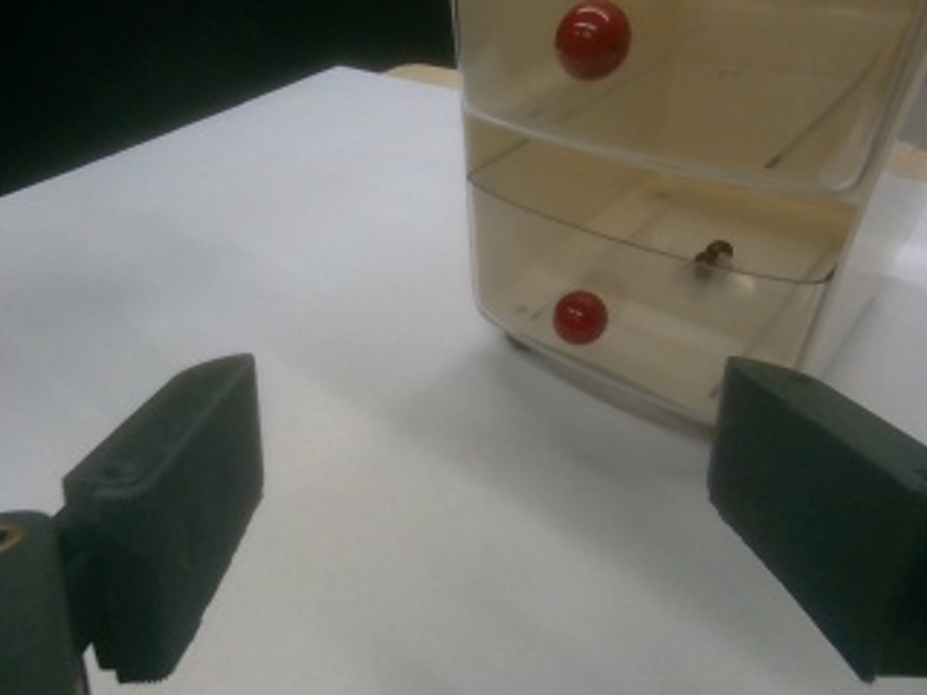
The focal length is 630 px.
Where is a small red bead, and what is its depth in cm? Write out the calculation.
Position in the image: (580, 317)
Edge pixels: (554, 317), (606, 317)
Apparent size = 606 - 554 = 52 px
Actual size: about 1.6 cm
Distance = focal length * actual size / apparent size = 630 * 1.6 / 52 = 19.4 cm
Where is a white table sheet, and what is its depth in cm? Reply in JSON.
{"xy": [491, 548], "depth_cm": 20.4}
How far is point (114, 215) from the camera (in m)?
0.424
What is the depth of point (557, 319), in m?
0.201
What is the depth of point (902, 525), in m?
0.066
